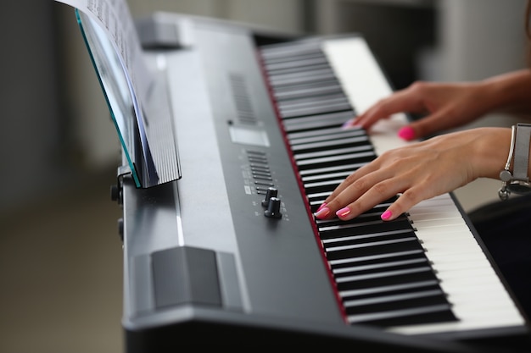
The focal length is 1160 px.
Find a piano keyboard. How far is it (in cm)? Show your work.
Position in the image: (367, 246)
Edges: (286, 46), (451, 330)
Size in the image = √((451 - 286)² + (330 - 46)²) = 328 px
Physical size ≈ 68.0 cm
Distance from the camera = focal length · physical size / size in the image = 1160 · 68.0 / 328 = 240.5 cm
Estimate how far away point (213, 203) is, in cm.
240.8
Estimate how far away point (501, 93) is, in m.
3.174
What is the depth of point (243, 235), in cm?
229.4
